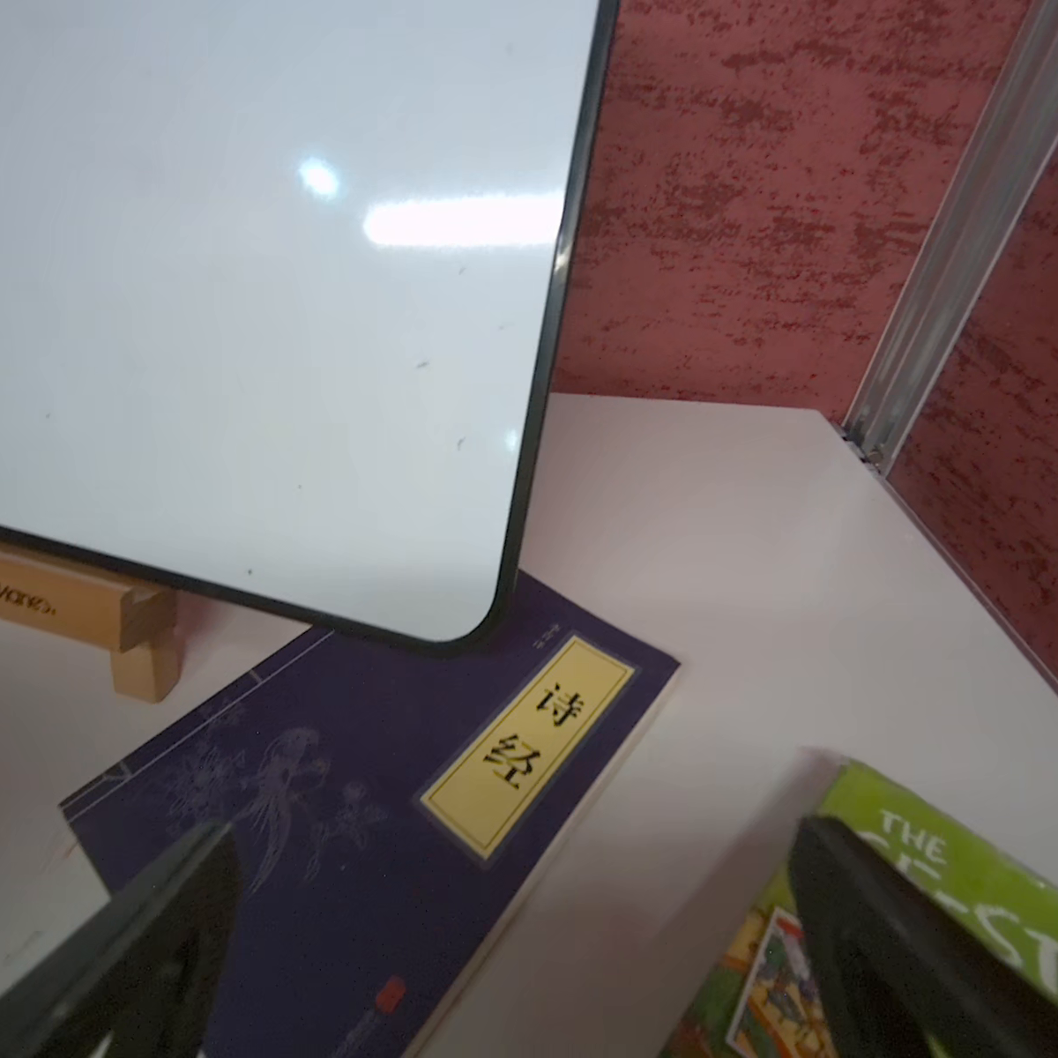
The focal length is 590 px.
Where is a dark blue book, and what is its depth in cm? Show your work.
Location: (398, 777)
Edge pixels: (290, 643), (495, 935)
Span in the image = √((495 - 290)² + (935 - 643)²) = 357 px
True span ≈ 12.8 cm
Distance = focal length · true span / span in the image = 590 · 12.8 / 357 = 21.2 cm
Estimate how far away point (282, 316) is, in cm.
18.6
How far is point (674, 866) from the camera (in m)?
0.20
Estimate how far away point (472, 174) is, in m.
0.17
